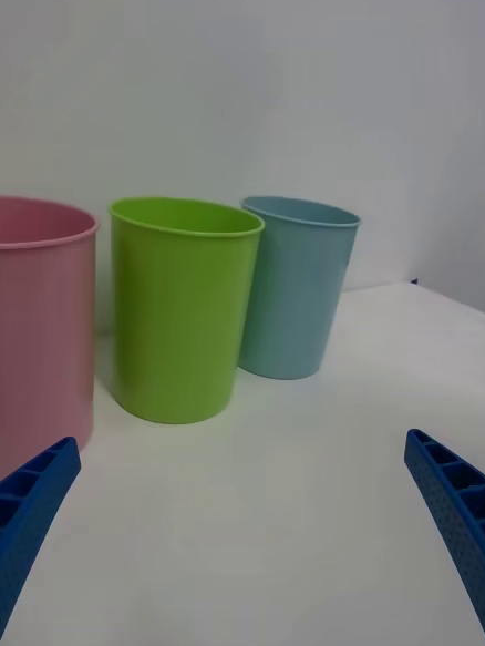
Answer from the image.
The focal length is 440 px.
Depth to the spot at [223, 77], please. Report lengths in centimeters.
Roughly 55.5cm from the viewpoint.
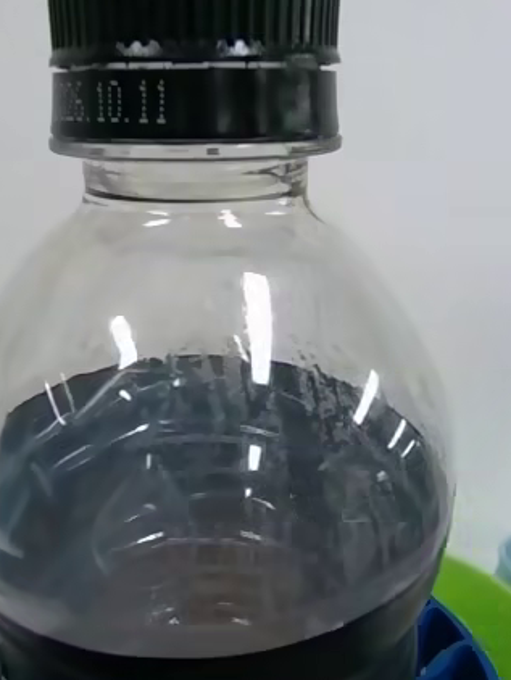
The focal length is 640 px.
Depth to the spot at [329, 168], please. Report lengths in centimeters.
Roughly 45.2cm from the viewpoint.
